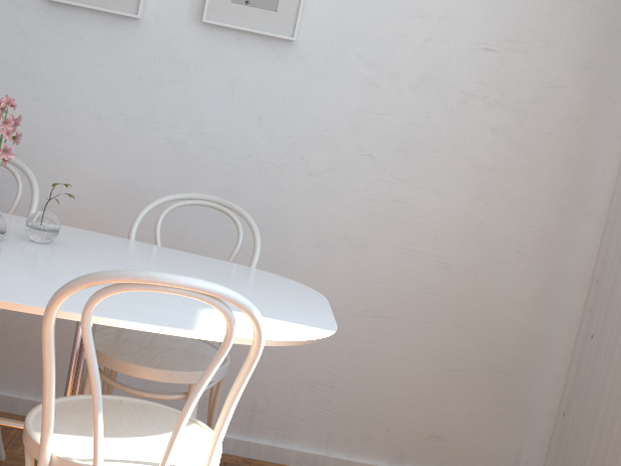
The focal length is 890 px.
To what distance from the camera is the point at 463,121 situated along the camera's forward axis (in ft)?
9.94

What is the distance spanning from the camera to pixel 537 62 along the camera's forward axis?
3.02 meters

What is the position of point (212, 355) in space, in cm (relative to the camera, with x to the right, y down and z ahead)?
(-27, 34, 248)

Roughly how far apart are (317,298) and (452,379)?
1.09 meters

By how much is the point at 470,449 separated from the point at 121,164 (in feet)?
5.18

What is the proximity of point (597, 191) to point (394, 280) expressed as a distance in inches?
29.7

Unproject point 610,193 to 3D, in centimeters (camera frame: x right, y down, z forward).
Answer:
(102, -13, 310)

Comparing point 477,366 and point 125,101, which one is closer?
point 125,101

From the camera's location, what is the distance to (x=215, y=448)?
169 centimetres

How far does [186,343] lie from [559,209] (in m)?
1.38

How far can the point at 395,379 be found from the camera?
3.15 metres

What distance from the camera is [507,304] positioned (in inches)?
123

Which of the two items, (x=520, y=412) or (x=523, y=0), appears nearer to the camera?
(x=523, y=0)

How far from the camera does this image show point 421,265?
3.09m

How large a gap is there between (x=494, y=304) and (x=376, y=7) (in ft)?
3.58

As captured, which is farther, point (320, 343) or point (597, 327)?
point (320, 343)

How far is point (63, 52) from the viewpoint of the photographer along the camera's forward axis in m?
2.91

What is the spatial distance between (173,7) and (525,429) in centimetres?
190

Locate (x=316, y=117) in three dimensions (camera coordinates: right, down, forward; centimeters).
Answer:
(2, -39, 300)

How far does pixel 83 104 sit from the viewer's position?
116 inches

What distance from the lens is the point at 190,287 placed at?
4.81 ft
